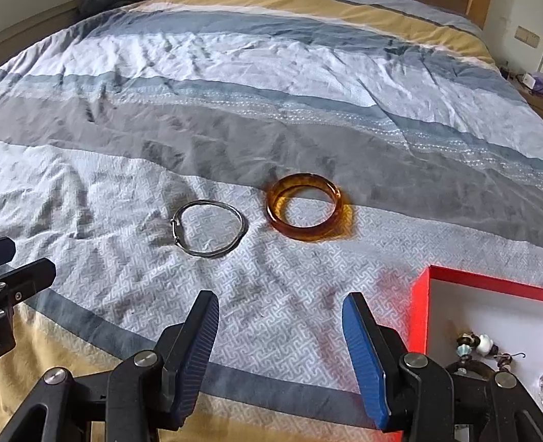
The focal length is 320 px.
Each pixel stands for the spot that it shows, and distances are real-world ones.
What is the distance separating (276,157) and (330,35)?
655 millimetres

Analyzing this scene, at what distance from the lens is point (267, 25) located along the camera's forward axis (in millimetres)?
821

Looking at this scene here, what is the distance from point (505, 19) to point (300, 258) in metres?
1.890

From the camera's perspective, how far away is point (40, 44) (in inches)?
27.61

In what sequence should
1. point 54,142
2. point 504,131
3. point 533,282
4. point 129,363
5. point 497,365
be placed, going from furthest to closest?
point 504,131, point 54,142, point 533,282, point 497,365, point 129,363

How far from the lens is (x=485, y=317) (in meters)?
0.220

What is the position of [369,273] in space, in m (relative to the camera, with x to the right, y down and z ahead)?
(0.082, 0.044, 0.252)

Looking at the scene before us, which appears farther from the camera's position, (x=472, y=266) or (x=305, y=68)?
(x=305, y=68)

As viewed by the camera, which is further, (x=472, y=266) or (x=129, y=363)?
(x=472, y=266)

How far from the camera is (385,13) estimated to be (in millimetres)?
1007

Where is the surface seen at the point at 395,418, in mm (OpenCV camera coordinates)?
(28, 46, 58)

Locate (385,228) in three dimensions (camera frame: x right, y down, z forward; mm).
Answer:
(108, 8, 286)

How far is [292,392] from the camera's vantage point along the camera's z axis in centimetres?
18.9

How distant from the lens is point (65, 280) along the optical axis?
0.228 m

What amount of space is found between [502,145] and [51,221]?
0.691 metres

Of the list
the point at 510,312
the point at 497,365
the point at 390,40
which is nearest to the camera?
the point at 497,365

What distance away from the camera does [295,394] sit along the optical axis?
188mm

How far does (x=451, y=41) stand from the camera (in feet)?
3.103

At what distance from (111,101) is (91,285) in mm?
354

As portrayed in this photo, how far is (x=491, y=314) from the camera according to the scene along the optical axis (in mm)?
221

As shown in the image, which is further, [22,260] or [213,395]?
[22,260]

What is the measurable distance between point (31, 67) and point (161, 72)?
48.7 centimetres

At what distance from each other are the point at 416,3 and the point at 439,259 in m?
1.368
